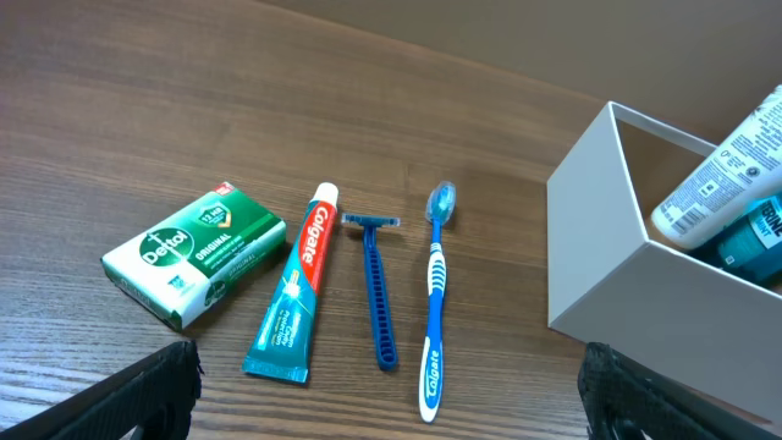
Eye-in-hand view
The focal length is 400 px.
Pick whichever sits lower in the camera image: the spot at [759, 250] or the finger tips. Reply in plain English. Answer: In the camera image, the finger tips appear lower than the spot at [759, 250].
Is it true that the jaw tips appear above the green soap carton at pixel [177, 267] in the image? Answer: No.
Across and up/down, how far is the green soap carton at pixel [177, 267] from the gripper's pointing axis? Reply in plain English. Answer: Move 11.6cm to the left and 4.4cm down.
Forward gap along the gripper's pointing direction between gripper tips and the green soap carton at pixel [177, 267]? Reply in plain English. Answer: 11.0cm more.
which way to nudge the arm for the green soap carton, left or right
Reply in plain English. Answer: Hmm, left.
